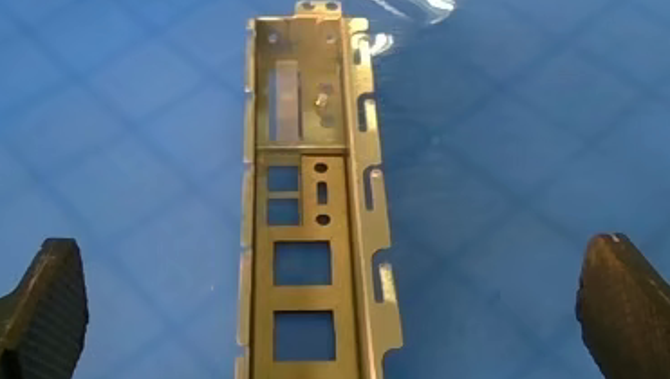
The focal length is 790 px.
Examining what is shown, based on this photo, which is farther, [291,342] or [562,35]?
[562,35]

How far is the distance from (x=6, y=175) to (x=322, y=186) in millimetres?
101

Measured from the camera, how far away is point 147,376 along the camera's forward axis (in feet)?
0.672

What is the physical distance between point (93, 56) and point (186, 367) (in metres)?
0.130

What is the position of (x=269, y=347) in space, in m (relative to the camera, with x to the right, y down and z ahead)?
(-0.017, 0.042, 0.206)

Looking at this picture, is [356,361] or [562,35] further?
[562,35]

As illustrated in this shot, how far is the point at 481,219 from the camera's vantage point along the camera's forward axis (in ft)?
0.779

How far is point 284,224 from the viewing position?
9.11 inches

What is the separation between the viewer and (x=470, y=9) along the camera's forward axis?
0.295m

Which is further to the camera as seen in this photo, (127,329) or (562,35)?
(562,35)

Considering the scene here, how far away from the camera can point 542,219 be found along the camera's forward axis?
0.779 feet

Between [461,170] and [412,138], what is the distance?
0.064ft

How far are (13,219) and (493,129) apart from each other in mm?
154

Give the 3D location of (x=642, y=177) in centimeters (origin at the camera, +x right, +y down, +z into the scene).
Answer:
(9.4, -0.3, 24.8)

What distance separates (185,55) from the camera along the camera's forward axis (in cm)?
28.0

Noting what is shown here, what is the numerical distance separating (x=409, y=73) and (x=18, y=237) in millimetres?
139

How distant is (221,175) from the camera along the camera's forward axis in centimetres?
24.6

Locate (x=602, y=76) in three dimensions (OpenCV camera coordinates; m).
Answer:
(0.090, -0.038, 0.273)

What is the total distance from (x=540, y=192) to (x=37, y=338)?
0.164 m

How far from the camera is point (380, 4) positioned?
0.971 ft

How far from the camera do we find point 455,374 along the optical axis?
20.6 cm
